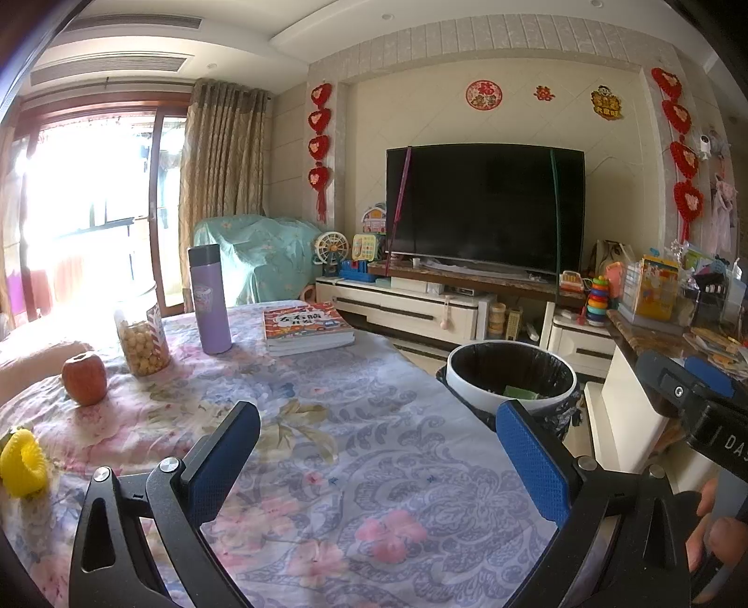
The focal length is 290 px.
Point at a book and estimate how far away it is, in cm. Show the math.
Pixel: (306, 328)
Edge pixels: (264, 334), (345, 321)
Size in the image = √((345 − 264)² + (334 − 321)²) = 82 px
Actual size ≈ 15.1 cm
Depth = focal length × actual size ÷ size in the image = 290 × 15.1 ÷ 82 = 53.4 cm
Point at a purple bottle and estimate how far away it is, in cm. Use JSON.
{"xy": [209, 300], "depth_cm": 42.6}
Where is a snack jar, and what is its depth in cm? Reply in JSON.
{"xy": [143, 342], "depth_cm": 35.2}
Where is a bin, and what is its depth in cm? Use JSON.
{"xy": [512, 379], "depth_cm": 45.2}
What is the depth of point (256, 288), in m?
1.618
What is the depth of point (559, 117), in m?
1.095
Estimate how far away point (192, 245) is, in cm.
190.9
